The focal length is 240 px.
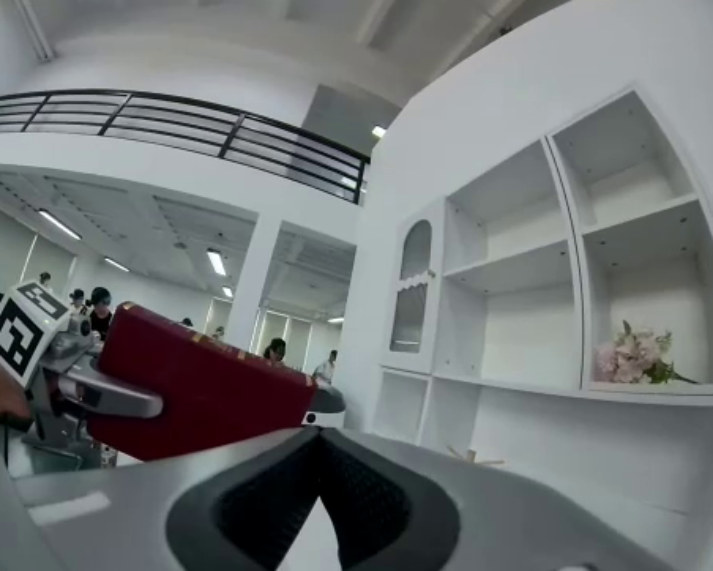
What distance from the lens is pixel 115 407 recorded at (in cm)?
13.2

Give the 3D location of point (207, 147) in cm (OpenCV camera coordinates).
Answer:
(-148.4, -149.0, 204.6)

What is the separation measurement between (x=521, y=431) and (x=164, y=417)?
2.856ft

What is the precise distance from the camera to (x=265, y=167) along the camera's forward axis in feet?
7.633

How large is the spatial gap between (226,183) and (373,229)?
1361mm

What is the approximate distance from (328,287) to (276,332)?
80.14 inches

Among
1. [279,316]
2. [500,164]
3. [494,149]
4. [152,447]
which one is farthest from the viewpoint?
[279,316]

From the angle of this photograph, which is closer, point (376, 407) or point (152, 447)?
point (152, 447)

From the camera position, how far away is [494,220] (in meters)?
0.904

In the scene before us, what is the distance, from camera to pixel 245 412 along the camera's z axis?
202 millimetres

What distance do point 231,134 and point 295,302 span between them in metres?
3.490

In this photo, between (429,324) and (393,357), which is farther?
(393,357)

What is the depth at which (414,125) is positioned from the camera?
1838 mm

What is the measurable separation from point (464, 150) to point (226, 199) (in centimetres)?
182.3

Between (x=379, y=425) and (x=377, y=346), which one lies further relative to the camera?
(x=377, y=346)

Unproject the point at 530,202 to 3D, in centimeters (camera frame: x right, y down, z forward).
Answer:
(61.6, -30.1, 75.6)

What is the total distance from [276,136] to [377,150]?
44.10 inches

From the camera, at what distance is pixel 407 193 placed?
5.470ft

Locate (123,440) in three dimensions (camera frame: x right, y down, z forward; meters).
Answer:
(-0.237, 0.156, 0.144)

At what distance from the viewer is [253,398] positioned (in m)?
0.208

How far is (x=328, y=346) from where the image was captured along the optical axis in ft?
17.440

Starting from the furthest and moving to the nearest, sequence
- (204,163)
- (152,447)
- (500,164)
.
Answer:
1. (204,163)
2. (500,164)
3. (152,447)

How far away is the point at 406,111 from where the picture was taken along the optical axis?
2090 mm
